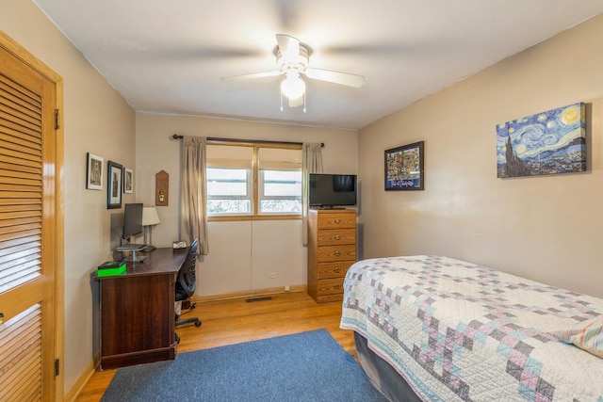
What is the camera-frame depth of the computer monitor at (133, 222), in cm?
269.9
